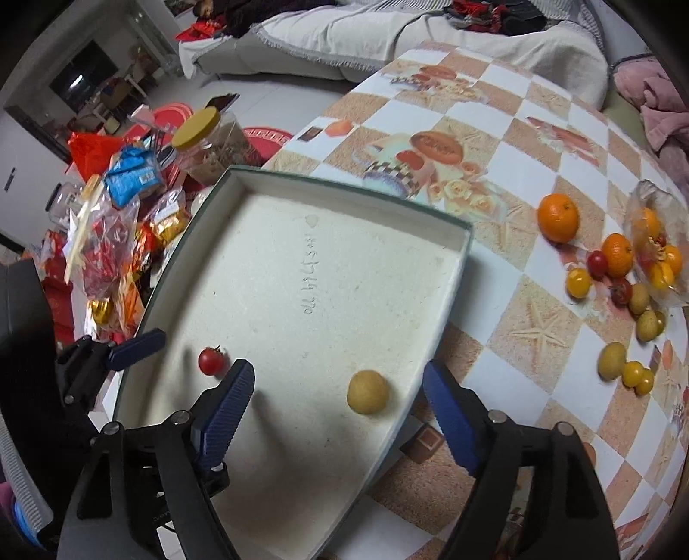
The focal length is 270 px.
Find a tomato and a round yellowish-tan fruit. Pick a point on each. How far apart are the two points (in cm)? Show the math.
Tomato: at (212, 361), depth ≈ 17.3 cm
Round yellowish-tan fruit: at (368, 392), depth ≈ 14.2 cm
Difference across the image ≈ 10.9 cm
Depth difference = 17.3 − 14.2 = 3.1 cm
Total distance = √(difference across the image² + depth difference²) = √(10.9² + 3.1²) = 11.3 cm
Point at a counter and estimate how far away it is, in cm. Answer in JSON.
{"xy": [538, 302], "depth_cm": 15.1}
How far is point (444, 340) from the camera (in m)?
0.163
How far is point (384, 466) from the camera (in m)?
0.146
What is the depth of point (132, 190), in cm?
41.0
